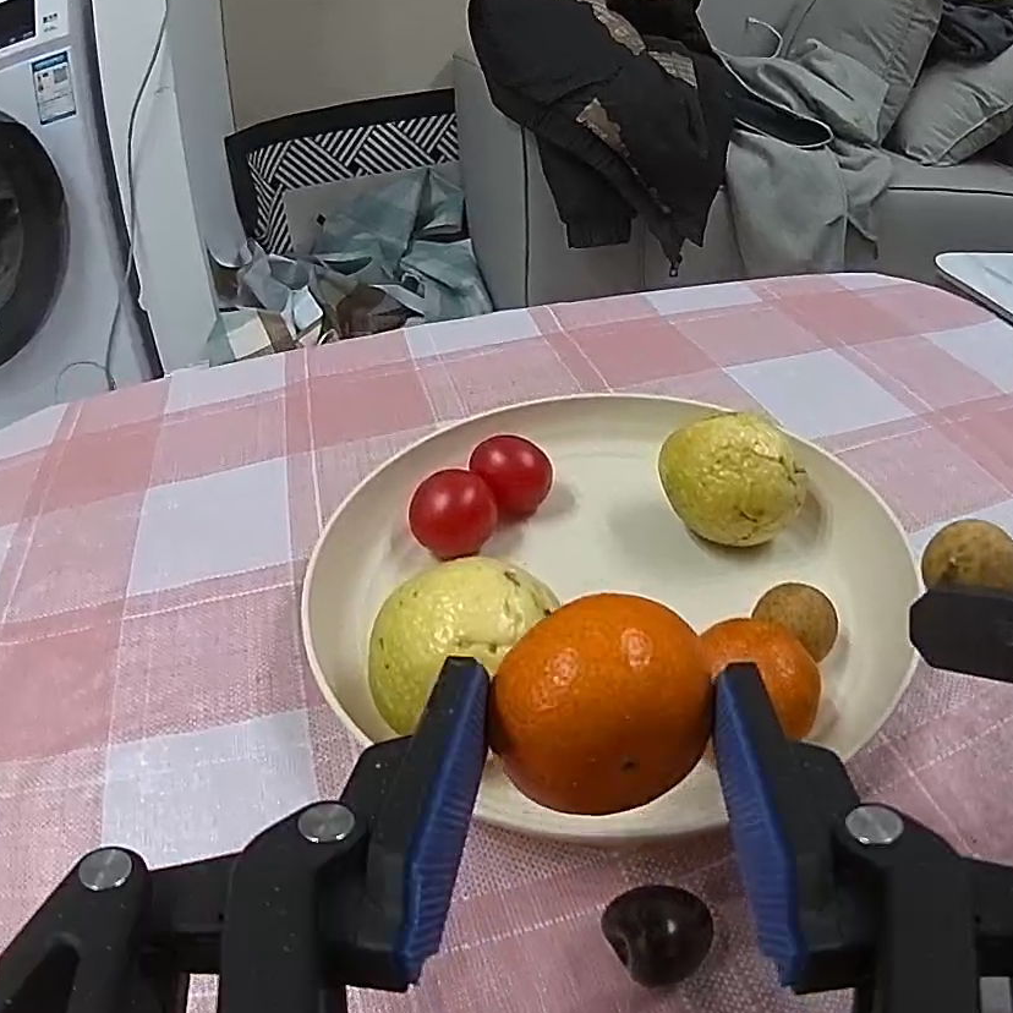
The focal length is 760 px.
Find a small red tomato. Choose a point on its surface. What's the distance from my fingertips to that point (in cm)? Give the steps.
Where the fingertips would meet: pixel (600, 683), depth ≈ 13.1 cm
Small red tomato: pixel (508, 465), depth ≈ 31.2 cm
Forward = object depth - fingertip depth = 31.2 - 13.1 = 18.1 cm
Right of the fingertips ≈ -3.9 cm
Down from the fingertips ≈ -4.4 cm
Straight-line distance = √(forward² + right² + down²) = √(18.1² + (-3.9)² + (-4.4)²) = 19.0 cm
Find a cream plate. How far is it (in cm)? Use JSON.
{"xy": [603, 531], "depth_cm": 31.7}
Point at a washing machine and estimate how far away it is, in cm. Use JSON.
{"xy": [18, 140], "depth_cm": 86.2}
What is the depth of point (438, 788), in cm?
8.7
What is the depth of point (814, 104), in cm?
133.1
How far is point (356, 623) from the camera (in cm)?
26.3
